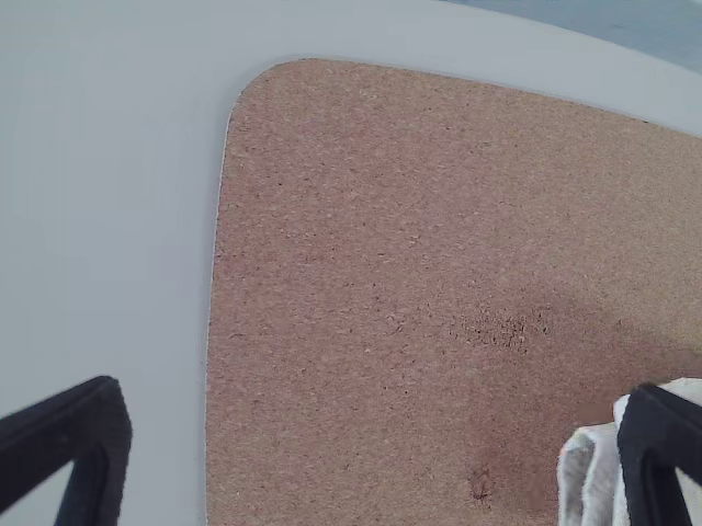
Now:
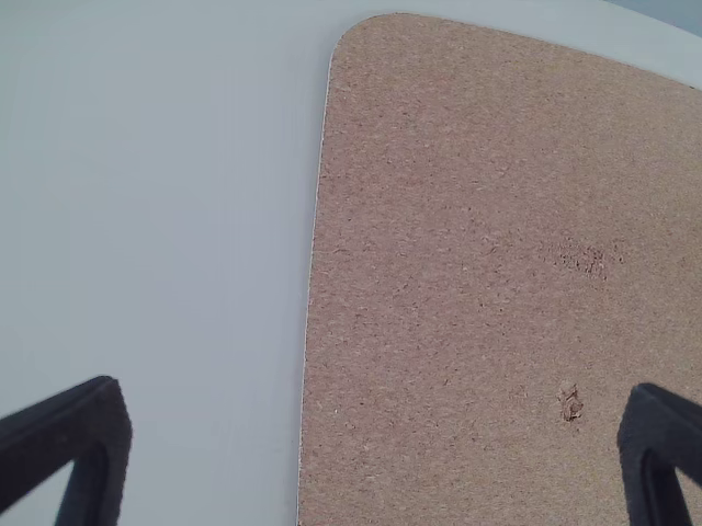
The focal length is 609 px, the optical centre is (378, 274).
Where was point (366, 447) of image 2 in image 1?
out of view
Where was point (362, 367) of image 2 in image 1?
[261, 452]
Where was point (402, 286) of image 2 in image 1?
[300, 371]
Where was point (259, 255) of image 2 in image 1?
[156, 341]
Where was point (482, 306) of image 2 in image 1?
[385, 389]
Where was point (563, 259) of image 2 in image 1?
[477, 334]
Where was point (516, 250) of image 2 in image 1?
[424, 327]
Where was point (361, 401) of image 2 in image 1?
[262, 484]
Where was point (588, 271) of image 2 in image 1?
[506, 345]
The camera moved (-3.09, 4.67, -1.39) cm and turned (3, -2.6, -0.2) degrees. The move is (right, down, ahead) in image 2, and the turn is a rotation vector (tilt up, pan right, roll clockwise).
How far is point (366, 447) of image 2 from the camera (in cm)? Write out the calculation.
In image 1: out of view, so can't triangulate
Depth by eye: about 24.0 cm
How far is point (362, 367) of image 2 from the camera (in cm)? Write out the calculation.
In image 1: (261, 452)
Lens distortion: too large to triangulate
Depth by eye: about 24.6 cm
